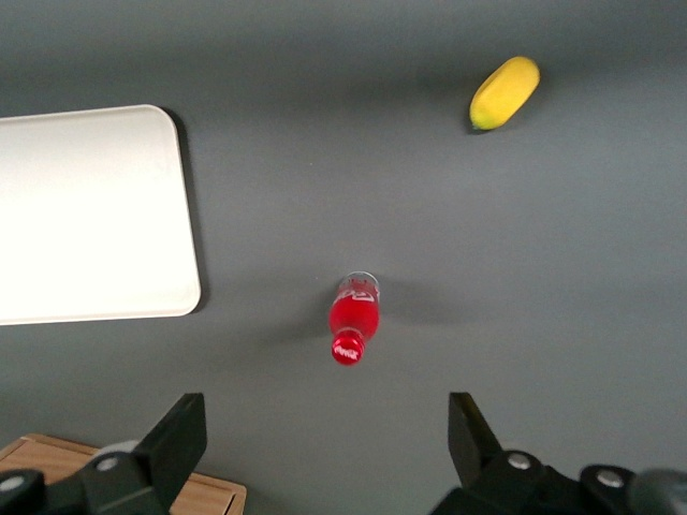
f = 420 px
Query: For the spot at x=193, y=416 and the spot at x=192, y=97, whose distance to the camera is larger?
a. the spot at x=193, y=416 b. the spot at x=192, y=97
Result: b.
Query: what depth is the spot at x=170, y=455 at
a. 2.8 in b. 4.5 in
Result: b.
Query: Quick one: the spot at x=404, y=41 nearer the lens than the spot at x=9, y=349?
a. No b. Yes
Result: b.
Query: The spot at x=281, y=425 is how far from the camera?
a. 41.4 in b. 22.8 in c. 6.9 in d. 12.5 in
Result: b.
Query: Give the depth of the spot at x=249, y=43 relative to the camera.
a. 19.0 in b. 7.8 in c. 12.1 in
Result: a.
